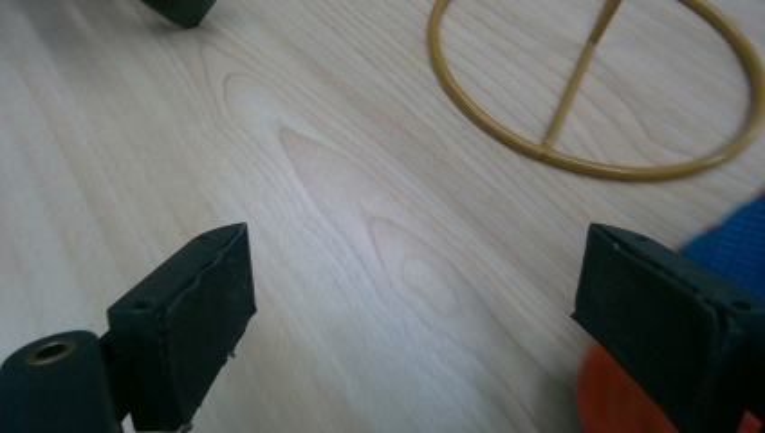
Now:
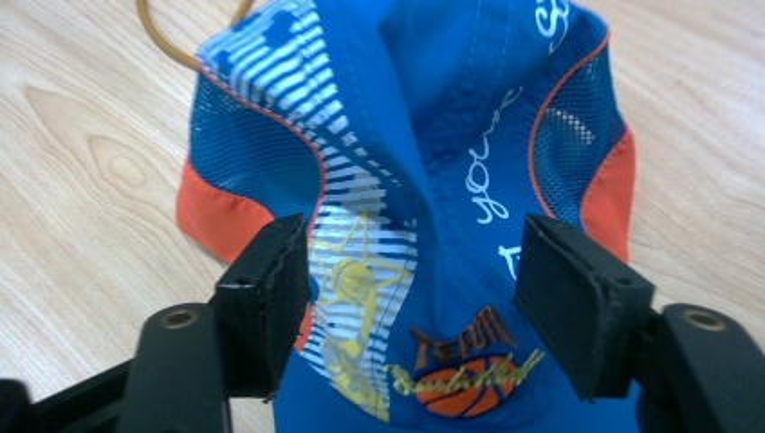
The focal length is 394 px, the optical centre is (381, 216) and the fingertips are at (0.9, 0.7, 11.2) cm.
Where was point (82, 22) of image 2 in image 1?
[355, 59]
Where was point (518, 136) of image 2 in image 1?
out of view
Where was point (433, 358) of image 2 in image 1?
out of view
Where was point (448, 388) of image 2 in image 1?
out of view
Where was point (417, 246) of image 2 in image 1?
out of view
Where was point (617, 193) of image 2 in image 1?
out of view
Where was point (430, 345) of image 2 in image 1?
out of view
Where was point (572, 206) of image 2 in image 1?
out of view
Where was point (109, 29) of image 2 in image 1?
[390, 75]
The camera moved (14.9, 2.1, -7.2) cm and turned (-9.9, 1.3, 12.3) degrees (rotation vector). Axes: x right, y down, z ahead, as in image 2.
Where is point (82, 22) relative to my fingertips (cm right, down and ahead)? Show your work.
In image 1: (355, 59)
Lens distortion: small
Without the rotation = (355, 59) rotated by (9.9, -1.3, -12.3) degrees = (300, -15)
Disparity in x = 300 − 82 = 218 px
Pixels from centre = 300 − 381 = -81 px
Depth = (focal length × move right − pixels from centre × move ahead) / disparity = (394 × 14.9 − (-81) × (-7.2)) / 218 = (5870.6 − 583.2) / 218 = 5287.4 / 218 = 24.3 cm
Right of the camera ≈ -18.7 cm
Down from the camera ≈ -12.1 cm
From the fingertips = (right, down, depth) − fingertips = (-18.7, -12.1, 24.3) − (0.9, 0.7, 11.2) = (-19.6, -12.8, 13.1) cm
Between the fingers? no
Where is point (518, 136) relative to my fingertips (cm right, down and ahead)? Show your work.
In image 1: out of view, so can't triangulate
Depth ≈ 14.8 cm
Right of the camera = (x − centre x) × depth / focal length = (518 − 381) × 14.8 / 394 = 5.1 cm
Down from the camera = (y − centre y) × depth / focal length = (136 − 216) × 14.8 / 394 = -3.0 cm
From the fingertips = (right, down, depth) − fingertips = (5.1, -3.0, 14.8) − (0.9, 0.7, 11.2) = (4.2, -3.7, 3.6) cm
Between the fingers? no
